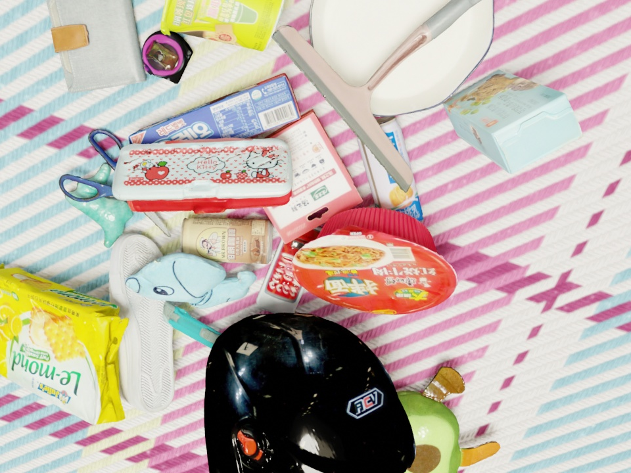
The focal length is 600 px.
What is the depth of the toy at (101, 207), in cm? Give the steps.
Endpoints: (72, 181), (107, 248)
Physical size ≈ 10.0 cm
Size in the image = √((107 - 72)² + (248 - 181)²) = 76 px
Distance = focal length × physical size / size in the image = 600 × 10.0 / 76 = 78.9 cm
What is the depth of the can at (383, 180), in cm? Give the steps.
Endpoints: (391, 116), (418, 220)
Physical size ≈ 13.1 cm
Size in the image = √((418 - 391)² + (220 - 116)²) = 107 px
Distance = focal length × physical size / size in the image = 600 × 13.1 / 107 = 73.5 cm
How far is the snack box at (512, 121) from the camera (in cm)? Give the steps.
Endpoints: (468, 143), (560, 91)
Physical size ≈ 11.4 cm
Size in the image = √((560 - 468)² + (143 - 91)²) = 106 px
Distance = focal length × physical size / size in the image = 600 × 11.4 / 106 = 64.5 cm
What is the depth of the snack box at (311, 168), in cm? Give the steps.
Endpoints: (273, 133), (324, 223)
Physical size ≈ 12.9 cm
Size in the image = √((324 - 273)² + (223 - 133)²) = 103 px
Distance = focal length × physical size / size in the image = 600 × 12.9 / 103 = 75.1 cm
